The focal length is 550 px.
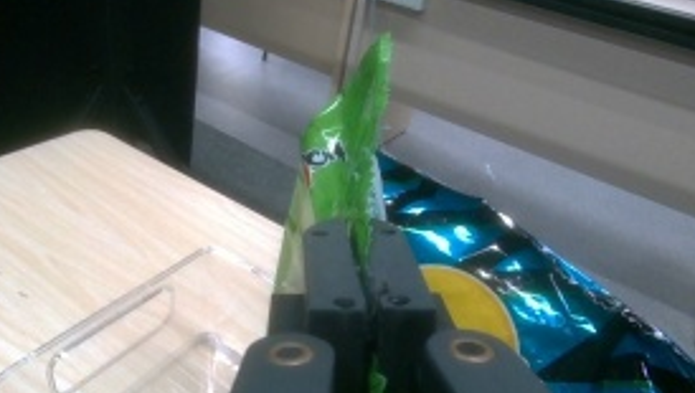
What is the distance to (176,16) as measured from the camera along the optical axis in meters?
1.29

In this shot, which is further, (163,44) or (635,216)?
(635,216)

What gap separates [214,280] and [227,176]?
4.399 feet

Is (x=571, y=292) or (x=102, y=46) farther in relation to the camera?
(x=102, y=46)

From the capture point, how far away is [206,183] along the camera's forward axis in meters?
1.67

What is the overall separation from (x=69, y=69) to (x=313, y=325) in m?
1.52

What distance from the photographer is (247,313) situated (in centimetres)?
40.4

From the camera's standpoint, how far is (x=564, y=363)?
17.1 cm

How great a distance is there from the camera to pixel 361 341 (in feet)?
0.25

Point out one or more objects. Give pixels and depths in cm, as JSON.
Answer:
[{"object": "blue crisp bag", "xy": [546, 328], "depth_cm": 17.5}]

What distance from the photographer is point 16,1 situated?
1207mm

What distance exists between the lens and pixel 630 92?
1351mm

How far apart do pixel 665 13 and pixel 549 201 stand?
123.4 cm

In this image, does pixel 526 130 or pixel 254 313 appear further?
pixel 526 130

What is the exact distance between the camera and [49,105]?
1.38 metres

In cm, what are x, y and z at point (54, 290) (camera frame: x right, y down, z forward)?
(-21.6, 6.9, 38.6)

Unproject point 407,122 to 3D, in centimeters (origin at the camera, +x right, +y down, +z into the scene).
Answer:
(23.2, -29.1, 226.1)

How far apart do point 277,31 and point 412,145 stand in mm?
727
